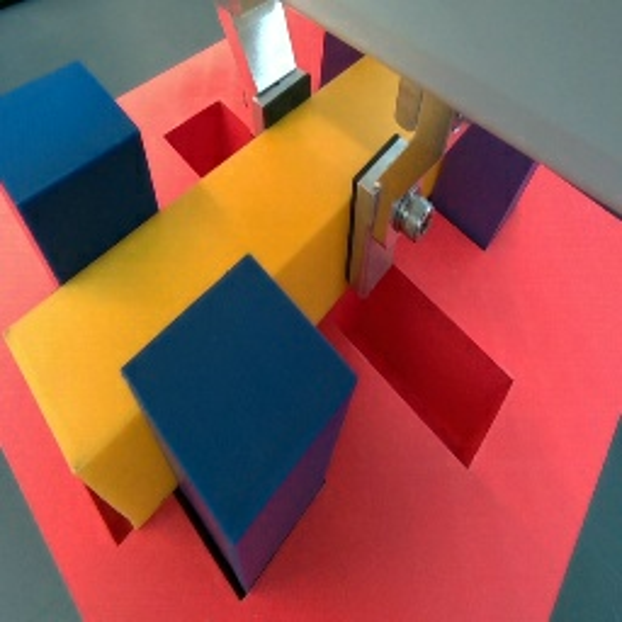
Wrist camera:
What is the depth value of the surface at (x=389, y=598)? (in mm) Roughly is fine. In this image, the depth of the surface at (x=389, y=598) is roughly 103 millimeters.
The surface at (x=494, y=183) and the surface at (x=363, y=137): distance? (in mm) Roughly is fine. Taking depth into account, the surface at (x=494, y=183) and the surface at (x=363, y=137) are 57 millimeters apart.
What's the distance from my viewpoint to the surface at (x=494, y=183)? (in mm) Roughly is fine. Looking through the camera, the surface at (x=494, y=183) is about 146 millimeters away.
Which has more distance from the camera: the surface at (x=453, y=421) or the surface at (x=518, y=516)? Of the surface at (x=518, y=516) and the surface at (x=453, y=421), the more remote from the camera is the surface at (x=453, y=421).
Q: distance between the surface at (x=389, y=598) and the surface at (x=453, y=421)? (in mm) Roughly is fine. The actual distance between the surface at (x=389, y=598) and the surface at (x=453, y=421) is close to 83 millimeters.
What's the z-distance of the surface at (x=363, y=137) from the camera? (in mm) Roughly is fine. The z-distance from the camera to the surface at (x=363, y=137) is 128 millimeters.
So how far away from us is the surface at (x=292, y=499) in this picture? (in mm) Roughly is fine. The camera sees the surface at (x=292, y=499) at a depth of 79 millimeters.
